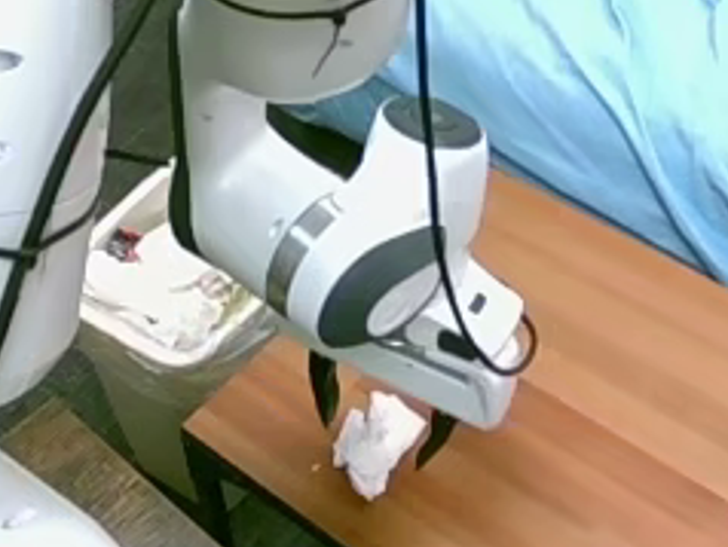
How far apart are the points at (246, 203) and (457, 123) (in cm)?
14.9
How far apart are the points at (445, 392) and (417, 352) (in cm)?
3.8
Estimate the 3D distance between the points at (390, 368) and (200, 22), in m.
0.381
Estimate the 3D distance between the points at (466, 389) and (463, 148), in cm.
21.7
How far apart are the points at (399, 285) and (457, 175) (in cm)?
8.8
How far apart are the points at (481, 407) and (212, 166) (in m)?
0.296
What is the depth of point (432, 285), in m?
0.786
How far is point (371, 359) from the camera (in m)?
0.936
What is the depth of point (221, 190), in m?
0.773
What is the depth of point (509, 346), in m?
0.891
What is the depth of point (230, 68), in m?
0.631
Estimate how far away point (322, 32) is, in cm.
56.3
